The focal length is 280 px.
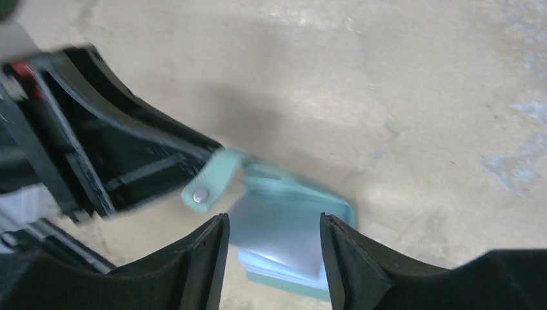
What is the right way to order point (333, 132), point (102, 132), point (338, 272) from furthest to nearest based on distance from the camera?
point (333, 132), point (102, 132), point (338, 272)

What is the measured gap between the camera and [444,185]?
0.635 feet

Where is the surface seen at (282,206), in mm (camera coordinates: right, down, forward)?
(4, 40, 229)

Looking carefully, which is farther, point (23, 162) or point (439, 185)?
point (439, 185)

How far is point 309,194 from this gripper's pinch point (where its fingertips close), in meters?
0.089

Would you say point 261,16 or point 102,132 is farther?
point 261,16

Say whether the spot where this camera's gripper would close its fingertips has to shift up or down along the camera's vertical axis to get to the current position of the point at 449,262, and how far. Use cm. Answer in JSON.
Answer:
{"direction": "down", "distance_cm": 3.8}

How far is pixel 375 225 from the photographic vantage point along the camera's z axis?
0.218 m

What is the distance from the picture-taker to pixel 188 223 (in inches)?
12.02

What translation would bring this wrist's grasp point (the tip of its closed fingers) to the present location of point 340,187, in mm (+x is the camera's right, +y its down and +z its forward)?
(53, -12, 80)

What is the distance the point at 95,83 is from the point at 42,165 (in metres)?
0.060

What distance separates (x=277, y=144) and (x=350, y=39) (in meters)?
0.102

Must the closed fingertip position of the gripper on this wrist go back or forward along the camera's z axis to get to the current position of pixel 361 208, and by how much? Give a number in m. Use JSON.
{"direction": "forward", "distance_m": 0.074}

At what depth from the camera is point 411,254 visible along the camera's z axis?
20.7 centimetres

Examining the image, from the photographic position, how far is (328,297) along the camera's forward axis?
10.1cm

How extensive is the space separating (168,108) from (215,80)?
0.070m

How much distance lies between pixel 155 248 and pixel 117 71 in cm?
21.7

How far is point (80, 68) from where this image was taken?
17.6 cm

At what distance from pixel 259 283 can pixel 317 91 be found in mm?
188

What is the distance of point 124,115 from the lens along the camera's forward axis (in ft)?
0.558

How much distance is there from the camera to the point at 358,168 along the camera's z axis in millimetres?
219

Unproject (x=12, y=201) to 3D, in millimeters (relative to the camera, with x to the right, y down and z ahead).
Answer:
(-377, 62, 392)

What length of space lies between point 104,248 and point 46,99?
0.993 feet

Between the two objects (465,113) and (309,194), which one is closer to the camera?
(465,113)

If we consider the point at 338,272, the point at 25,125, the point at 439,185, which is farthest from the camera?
the point at 439,185

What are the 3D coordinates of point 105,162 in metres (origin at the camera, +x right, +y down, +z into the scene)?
(-0.109, 0.003, 0.175)

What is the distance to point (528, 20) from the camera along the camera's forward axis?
0.546ft
